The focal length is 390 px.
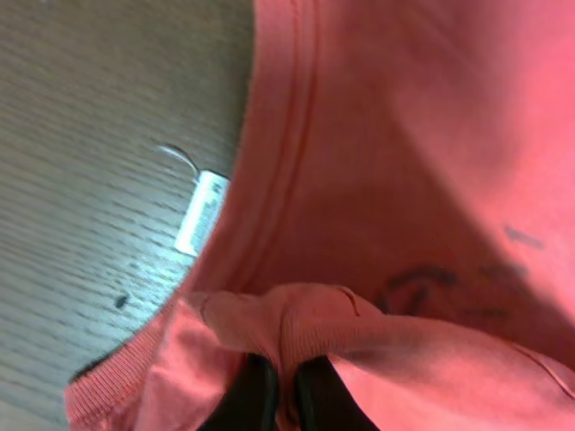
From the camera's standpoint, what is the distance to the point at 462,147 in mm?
146

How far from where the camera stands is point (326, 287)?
0.146 meters

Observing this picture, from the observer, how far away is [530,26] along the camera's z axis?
13.8 cm

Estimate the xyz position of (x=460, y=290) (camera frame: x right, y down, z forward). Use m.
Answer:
(0.071, 0.031, 0.158)

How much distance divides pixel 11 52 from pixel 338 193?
12.3cm

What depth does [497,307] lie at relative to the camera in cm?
16.1

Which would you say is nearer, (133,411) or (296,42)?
(296,42)

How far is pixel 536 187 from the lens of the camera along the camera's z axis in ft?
0.496

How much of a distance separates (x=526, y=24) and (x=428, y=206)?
0.073 m

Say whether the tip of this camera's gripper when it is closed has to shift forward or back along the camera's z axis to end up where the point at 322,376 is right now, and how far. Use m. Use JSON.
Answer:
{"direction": "back", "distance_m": 0.025}

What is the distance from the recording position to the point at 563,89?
14.3cm

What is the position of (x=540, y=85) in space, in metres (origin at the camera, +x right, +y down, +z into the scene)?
(0.094, -0.048, 0.143)

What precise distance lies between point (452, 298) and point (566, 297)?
0.164 ft

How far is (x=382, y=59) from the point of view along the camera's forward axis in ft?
0.451

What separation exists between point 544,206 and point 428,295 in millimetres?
58

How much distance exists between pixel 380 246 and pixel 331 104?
5.7 centimetres

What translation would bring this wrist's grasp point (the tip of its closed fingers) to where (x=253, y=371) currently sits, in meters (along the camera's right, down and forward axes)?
(-0.005, -0.005, -0.024)

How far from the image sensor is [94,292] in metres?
0.150

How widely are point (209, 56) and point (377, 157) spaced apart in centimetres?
7.0

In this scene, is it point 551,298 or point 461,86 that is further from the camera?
point 551,298

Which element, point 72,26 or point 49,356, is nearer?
point 72,26

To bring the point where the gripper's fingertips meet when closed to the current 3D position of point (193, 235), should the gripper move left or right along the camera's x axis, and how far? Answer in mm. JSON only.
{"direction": "left", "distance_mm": 35}

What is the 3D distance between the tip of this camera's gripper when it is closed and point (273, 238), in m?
0.061

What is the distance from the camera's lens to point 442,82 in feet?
0.461

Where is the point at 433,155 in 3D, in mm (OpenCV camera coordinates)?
(55, -23, 146)
